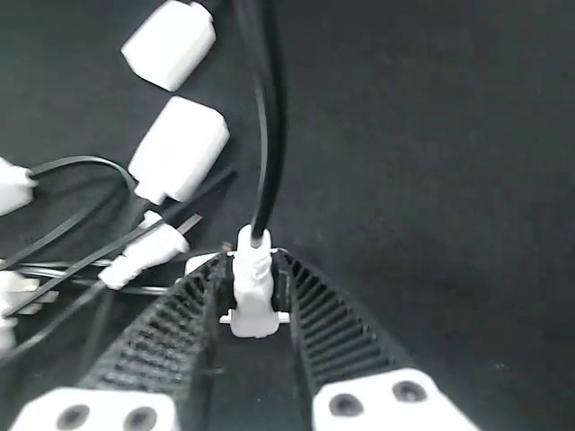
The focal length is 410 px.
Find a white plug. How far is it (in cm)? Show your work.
Location: (254, 318)
Edges: (234, 281), (273, 281)
Size in pixels = 273 - 234 = 39 px
Physical size ≈ 1.1 cm
Depth = focal length · physical size / size in pixels = 410 · 1.1 / 39 = 11.6 cm
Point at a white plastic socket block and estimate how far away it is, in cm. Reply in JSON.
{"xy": [174, 39], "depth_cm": 22.8}
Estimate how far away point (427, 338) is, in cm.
17.9
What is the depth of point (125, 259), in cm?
18.9
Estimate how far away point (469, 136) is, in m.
0.210
